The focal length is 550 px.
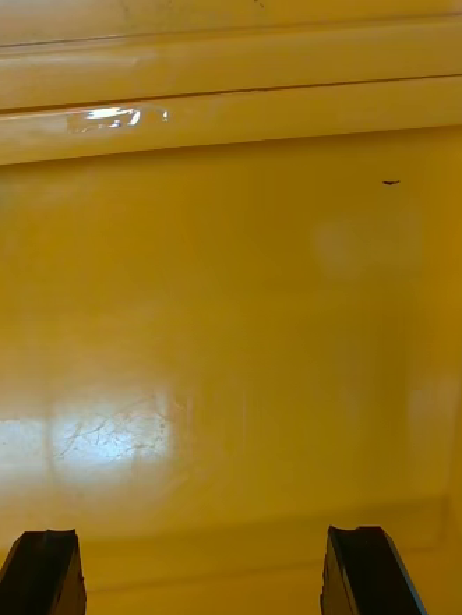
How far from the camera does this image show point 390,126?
0.579ft

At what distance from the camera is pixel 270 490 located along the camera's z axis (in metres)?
0.321

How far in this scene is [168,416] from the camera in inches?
11.47

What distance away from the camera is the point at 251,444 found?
306 mm

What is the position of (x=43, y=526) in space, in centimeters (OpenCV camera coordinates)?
(-10.8, 12.6, 31.4)

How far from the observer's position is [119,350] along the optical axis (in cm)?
27.1

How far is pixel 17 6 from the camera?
0.668 ft

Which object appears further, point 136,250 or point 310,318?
point 310,318

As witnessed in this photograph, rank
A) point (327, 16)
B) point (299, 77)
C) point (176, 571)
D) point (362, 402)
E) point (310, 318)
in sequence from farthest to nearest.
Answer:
point (176, 571), point (362, 402), point (310, 318), point (327, 16), point (299, 77)

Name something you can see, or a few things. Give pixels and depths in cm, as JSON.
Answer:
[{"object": "yellow bin", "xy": [222, 317], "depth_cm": 27.0}]

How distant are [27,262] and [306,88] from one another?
0.148 metres

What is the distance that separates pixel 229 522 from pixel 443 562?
136 mm

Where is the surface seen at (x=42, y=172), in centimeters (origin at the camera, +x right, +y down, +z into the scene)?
(-8.1, -5.8, 23.0)

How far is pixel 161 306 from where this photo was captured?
26.4cm

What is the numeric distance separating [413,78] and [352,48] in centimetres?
2.2

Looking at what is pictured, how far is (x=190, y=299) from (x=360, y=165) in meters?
0.100

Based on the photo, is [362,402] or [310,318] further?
[362,402]

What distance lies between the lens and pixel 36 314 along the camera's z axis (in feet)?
0.846
